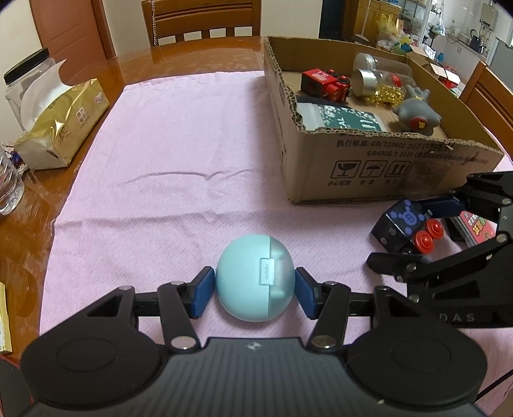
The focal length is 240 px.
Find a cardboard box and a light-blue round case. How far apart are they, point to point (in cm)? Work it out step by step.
Cardboard box: pixel (326, 164), depth ≈ 15.5 cm
Light-blue round case: pixel (255, 277), depth ≈ 13.7 cm
Difference across the image ≈ 8.6 cm
Depth difference = 15.5 − 13.7 = 1.8 cm
Straight-line distance = √(difference across the image² + depth difference²) = √(8.6² + 1.8²) = 8.8 cm
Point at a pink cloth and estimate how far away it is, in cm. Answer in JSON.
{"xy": [180, 174], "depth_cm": 21.3}
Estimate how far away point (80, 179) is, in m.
0.214
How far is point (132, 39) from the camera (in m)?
1.441
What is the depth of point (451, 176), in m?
0.170
